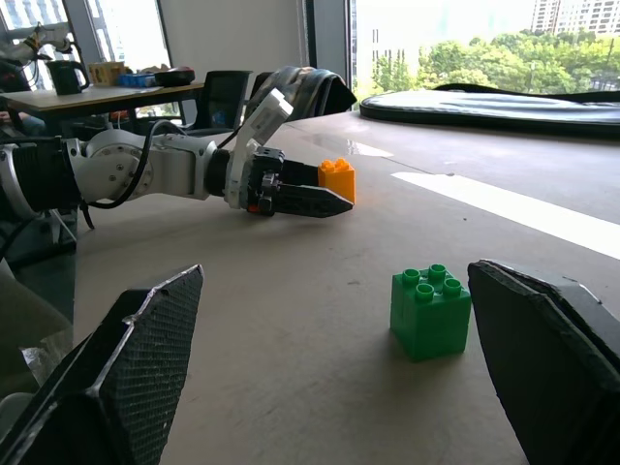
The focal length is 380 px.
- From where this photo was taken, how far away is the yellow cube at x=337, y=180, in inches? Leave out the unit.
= 14.7
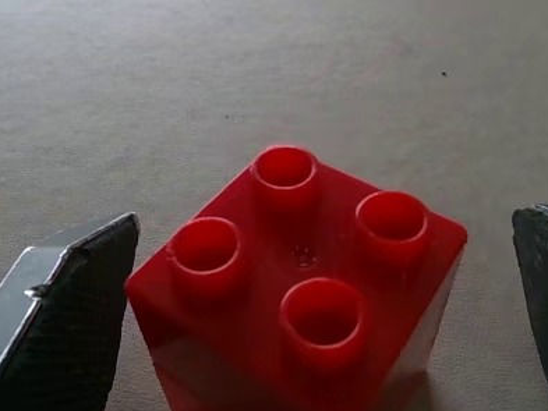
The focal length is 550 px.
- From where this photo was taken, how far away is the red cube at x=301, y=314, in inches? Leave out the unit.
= 2.8
